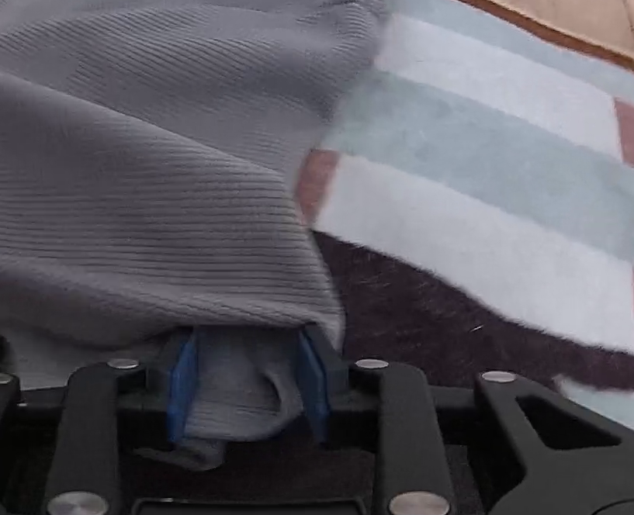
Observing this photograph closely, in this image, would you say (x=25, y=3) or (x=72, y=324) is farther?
(x=25, y=3)

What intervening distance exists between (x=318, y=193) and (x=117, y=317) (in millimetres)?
104

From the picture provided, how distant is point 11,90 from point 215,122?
3.25 inches

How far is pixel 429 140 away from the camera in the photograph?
0.830 feet

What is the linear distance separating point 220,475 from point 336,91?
167mm

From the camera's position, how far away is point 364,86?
26.6 cm

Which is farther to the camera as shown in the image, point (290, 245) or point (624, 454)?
point (290, 245)

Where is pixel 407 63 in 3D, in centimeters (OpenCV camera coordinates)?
(4.8, -9.7, 28.3)

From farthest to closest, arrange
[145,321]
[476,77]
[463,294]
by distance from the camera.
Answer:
[476,77] → [463,294] → [145,321]

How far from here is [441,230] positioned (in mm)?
226

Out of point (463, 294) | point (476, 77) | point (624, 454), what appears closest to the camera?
point (624, 454)

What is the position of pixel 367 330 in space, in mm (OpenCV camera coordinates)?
(17, 24, 195)

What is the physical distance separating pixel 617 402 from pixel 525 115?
15.0 centimetres

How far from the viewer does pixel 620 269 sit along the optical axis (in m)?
0.23

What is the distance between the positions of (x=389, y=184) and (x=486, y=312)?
0.216 feet

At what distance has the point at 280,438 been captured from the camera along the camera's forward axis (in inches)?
5.99

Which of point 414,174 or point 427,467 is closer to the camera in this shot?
point 427,467

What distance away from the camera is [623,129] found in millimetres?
289

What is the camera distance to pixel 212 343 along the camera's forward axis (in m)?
0.14

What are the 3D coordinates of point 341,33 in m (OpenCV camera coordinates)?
(0.013, -0.101, 0.253)

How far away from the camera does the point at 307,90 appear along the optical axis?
0.783 feet

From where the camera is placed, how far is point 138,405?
88 millimetres

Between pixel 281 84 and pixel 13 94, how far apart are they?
0.359 ft
